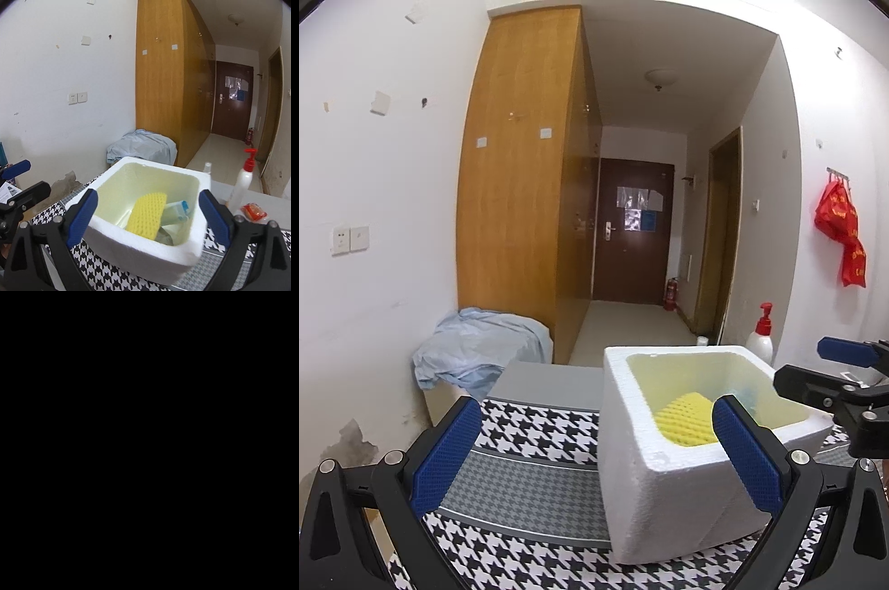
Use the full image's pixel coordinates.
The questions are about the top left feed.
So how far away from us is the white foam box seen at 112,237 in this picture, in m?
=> The white foam box seen at 112,237 sits about 0.12 m away.
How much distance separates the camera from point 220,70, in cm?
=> 281 cm.
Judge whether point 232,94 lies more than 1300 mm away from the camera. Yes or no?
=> yes
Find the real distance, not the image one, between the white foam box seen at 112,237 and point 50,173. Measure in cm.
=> Roughly 109 cm in a straight line.
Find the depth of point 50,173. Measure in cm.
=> 91 cm from the camera.
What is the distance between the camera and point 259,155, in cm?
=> About 200 cm from the camera.
